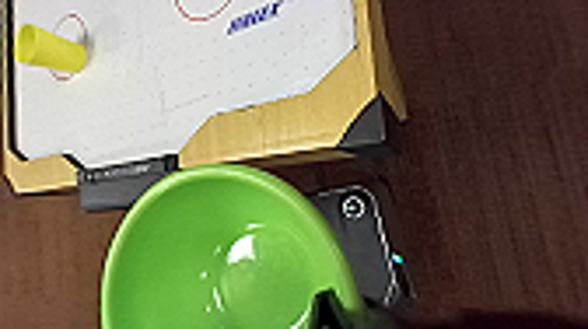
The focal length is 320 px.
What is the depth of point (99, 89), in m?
0.547
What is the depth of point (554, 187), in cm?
84.9
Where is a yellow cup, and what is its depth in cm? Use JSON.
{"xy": [50, 47], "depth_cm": 52.7}
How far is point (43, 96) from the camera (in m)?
0.627
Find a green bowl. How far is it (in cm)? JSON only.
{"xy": [229, 264], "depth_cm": 18.3}
